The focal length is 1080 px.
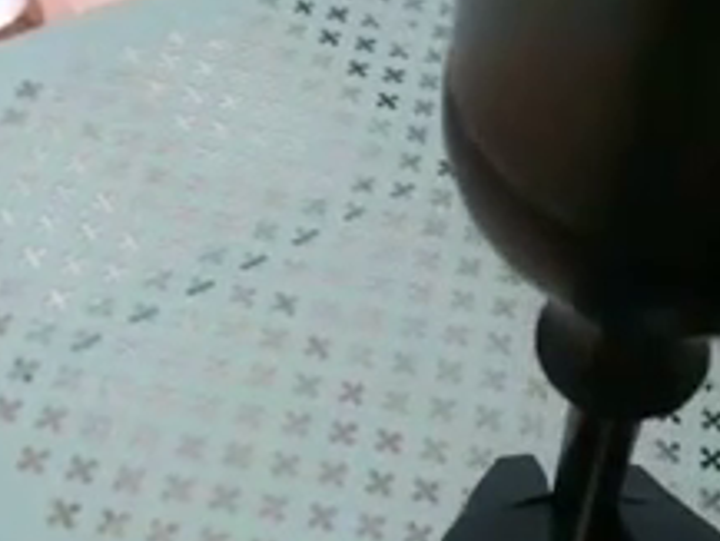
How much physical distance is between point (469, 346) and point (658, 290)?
20.5 cm

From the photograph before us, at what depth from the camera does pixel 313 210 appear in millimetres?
300

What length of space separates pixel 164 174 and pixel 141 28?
6.0cm

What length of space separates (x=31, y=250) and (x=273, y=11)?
0.367 feet

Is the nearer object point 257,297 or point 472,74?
point 472,74

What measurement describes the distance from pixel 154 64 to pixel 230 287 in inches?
3.37

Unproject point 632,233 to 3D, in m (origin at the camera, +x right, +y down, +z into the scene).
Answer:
(0.018, -0.002, 0.069)

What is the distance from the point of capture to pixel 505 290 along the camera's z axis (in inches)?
11.24

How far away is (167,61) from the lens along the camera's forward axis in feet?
1.091

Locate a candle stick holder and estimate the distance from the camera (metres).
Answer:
(718,1), 0.053 metres

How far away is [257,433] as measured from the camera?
25.8 cm

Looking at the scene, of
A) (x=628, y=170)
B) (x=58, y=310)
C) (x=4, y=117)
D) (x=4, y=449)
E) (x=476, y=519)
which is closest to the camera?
(x=628, y=170)

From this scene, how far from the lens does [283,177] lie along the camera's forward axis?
12.05 inches

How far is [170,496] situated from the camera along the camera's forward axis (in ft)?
0.815

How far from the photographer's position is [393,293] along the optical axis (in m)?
0.283

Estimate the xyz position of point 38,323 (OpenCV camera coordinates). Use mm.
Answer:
(-79, 13, 275)

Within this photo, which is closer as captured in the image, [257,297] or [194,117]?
[257,297]

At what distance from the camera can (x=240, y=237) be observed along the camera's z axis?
0.959 feet
